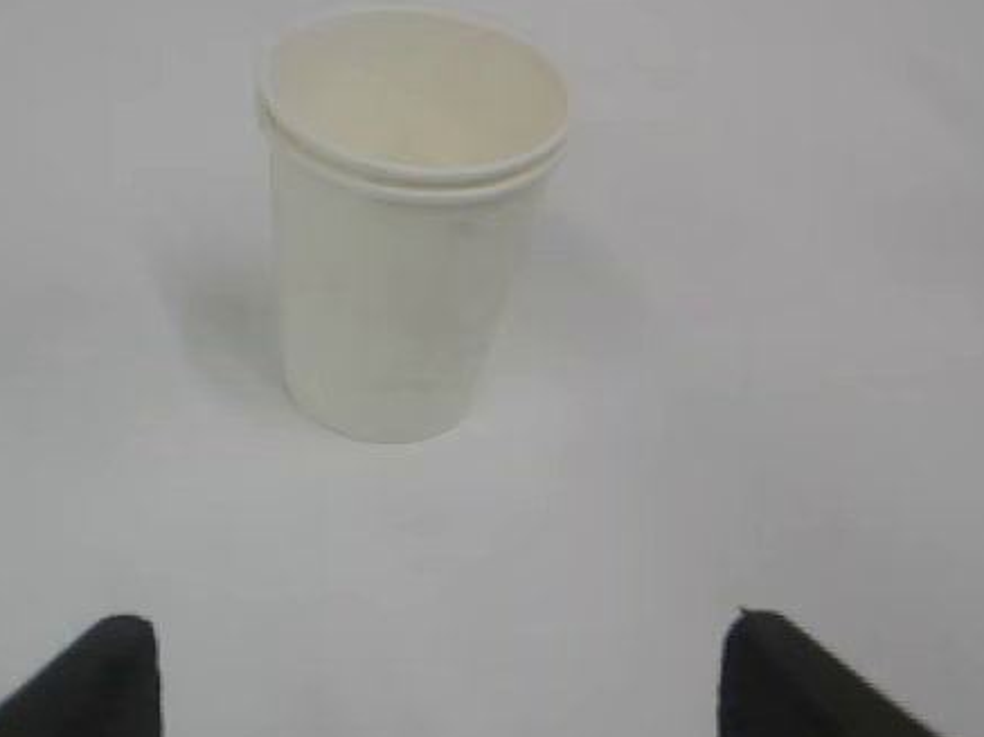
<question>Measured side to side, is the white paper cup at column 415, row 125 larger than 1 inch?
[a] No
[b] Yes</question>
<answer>b</answer>
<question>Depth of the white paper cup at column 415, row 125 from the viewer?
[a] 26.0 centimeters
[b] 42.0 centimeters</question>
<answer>a</answer>
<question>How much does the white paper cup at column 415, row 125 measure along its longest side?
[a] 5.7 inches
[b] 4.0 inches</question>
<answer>b</answer>
